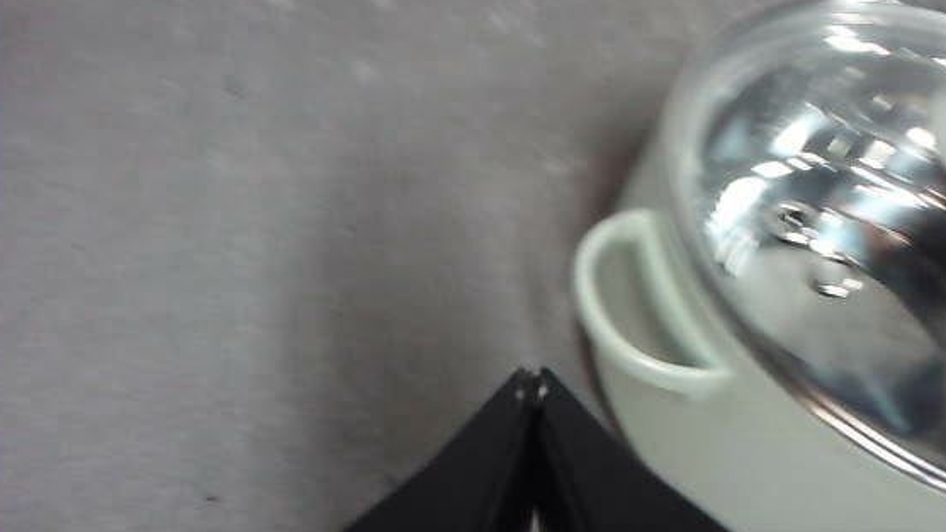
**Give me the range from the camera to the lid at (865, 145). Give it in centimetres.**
38.9 cm

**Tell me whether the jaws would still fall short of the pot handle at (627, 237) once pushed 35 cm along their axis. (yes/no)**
No

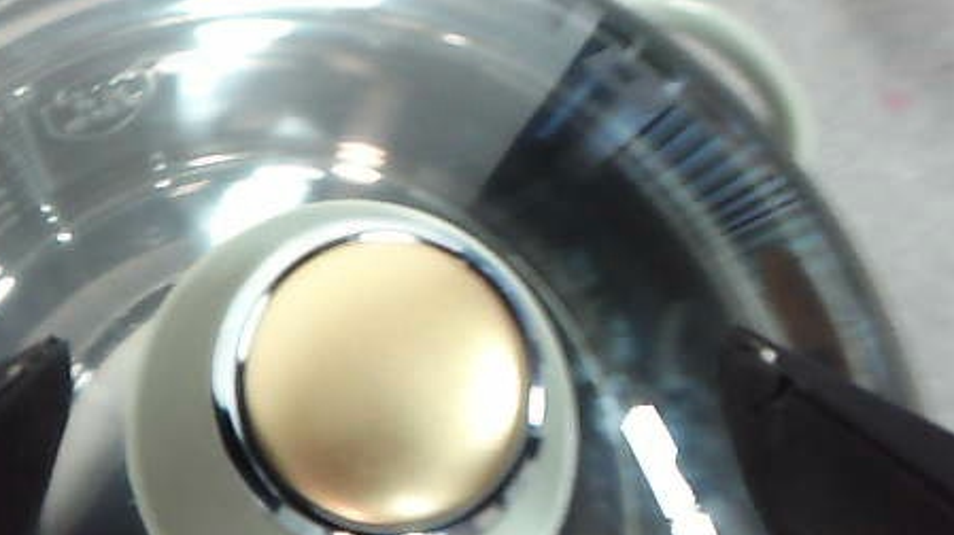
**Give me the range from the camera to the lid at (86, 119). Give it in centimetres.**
22.3 cm

